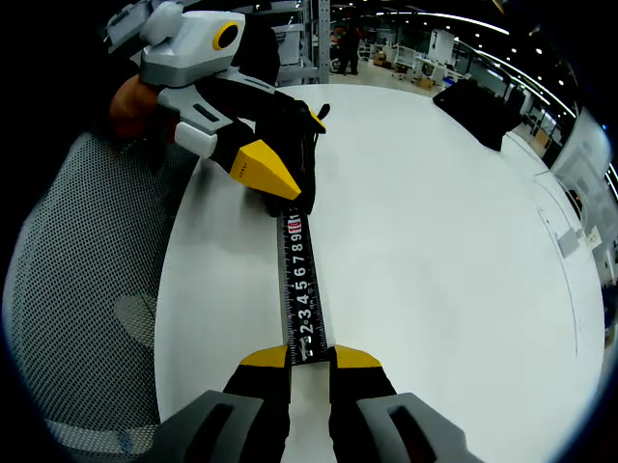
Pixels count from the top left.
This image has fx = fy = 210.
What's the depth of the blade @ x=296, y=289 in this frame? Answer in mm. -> 124 millimetres
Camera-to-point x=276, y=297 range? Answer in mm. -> 144 millimetres
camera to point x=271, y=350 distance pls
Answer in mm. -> 92 millimetres
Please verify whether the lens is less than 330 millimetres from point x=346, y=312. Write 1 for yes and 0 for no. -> 1
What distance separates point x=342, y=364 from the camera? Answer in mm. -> 84 millimetres
